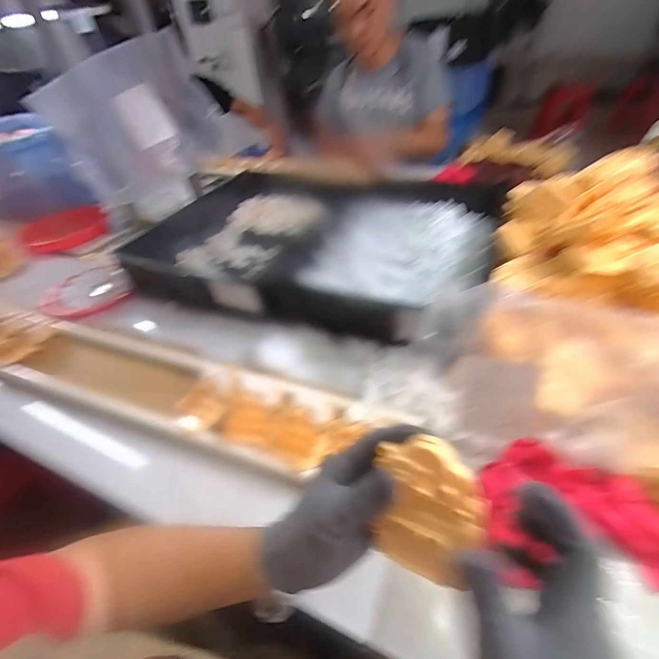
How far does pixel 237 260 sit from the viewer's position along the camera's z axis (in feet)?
2.598

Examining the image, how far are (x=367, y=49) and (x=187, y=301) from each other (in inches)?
44.23

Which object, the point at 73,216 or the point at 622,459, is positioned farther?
the point at 73,216

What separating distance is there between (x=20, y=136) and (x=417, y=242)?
1.249 meters

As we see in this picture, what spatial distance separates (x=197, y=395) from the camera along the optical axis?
0.483 metres

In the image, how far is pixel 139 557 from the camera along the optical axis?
28.2 centimetres

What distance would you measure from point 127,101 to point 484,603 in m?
0.923

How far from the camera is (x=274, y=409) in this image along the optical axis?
44.7 cm

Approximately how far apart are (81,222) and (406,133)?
1.156 m

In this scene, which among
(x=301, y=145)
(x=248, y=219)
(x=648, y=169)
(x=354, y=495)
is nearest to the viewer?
(x=354, y=495)

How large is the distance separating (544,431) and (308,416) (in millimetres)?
267

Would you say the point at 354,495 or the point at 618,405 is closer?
the point at 354,495

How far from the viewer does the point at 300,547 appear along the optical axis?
23.8 centimetres

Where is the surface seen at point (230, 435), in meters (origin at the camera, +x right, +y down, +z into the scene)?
(-0.122, 0.131, 0.427)

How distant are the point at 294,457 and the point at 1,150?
135.4cm

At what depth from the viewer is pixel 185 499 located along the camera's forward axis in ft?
1.448

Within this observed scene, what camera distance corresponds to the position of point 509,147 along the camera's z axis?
53.40 inches

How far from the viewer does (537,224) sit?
0.585 m

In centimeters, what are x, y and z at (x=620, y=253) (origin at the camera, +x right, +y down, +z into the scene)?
(40.0, -10.5, 47.5)

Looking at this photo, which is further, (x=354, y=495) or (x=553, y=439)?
(x=553, y=439)

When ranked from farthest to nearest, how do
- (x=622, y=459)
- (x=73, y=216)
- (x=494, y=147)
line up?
1. (x=494, y=147)
2. (x=73, y=216)
3. (x=622, y=459)

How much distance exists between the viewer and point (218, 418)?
450 mm

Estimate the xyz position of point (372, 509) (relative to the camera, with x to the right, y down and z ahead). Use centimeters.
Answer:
(2.9, 12.1, 23.2)
